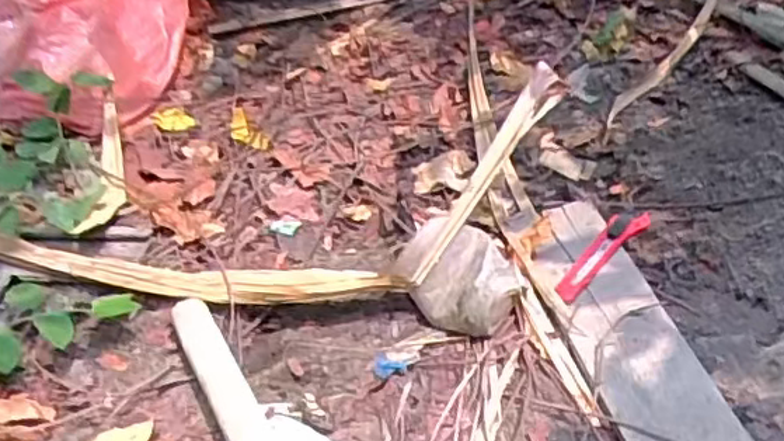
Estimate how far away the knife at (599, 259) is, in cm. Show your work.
Edges: (560, 298), (647, 212)
Actual size across the line of sight ≈ 12.1 cm
Apparent size = √((647 - 560)² + (298 - 212)²) = 122 px
Focal length ≈ 820 px
Distance = focal length · actual size / apparent size = 820 · 12.1 / 122 = 81.3 cm
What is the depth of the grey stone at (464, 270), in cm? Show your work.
Edges: (403, 247), (512, 308)
Actual size across the line of sight ≈ 11.9 cm
Apparent size = √((512 - 403)² + (308 - 247)²) = 125 px
Distance = focal length · actual size / apparent size = 820 · 11.9 / 125 = 78.1 cm
